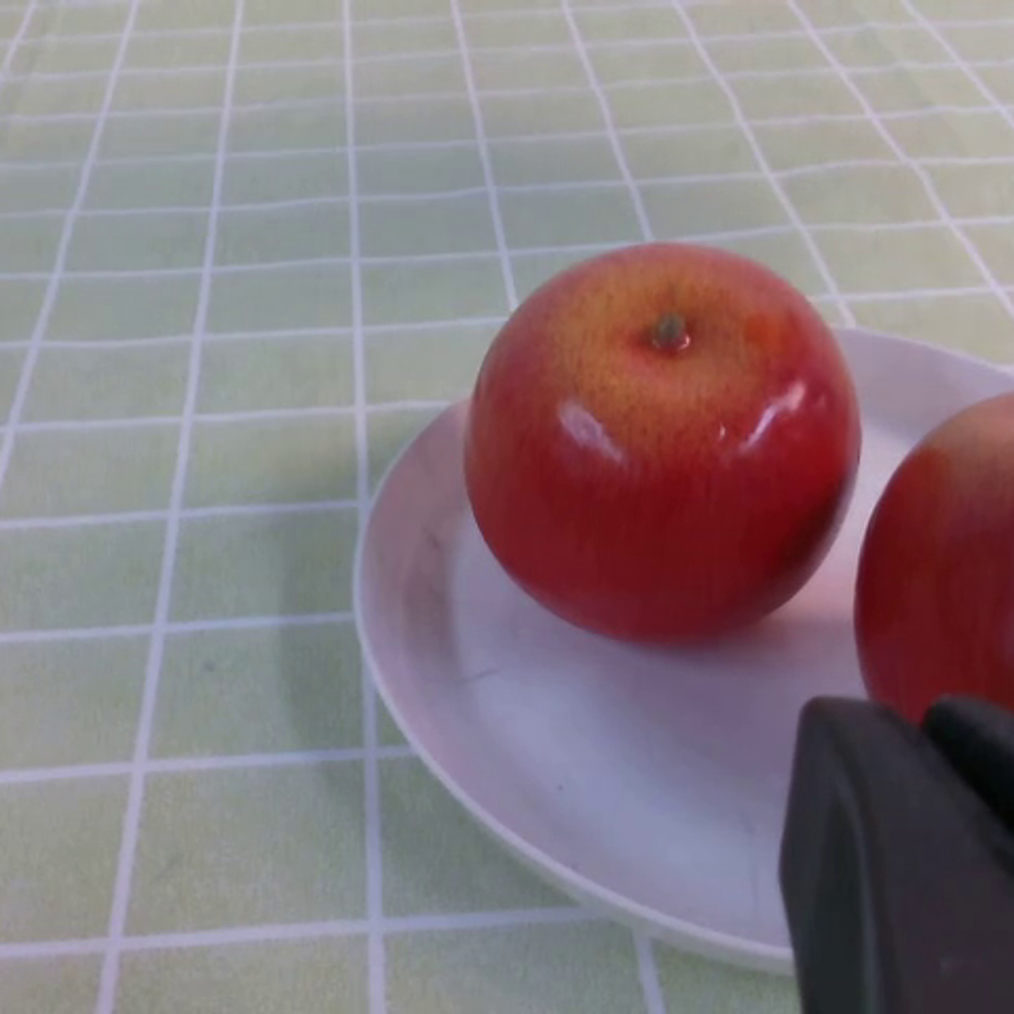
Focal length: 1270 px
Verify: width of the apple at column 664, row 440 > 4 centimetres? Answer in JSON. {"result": true}
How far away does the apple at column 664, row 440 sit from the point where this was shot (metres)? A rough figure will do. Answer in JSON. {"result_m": 0.23}
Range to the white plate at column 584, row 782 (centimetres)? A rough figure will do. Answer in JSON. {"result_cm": 26}
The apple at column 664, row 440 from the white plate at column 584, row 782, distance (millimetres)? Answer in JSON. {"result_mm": 72}
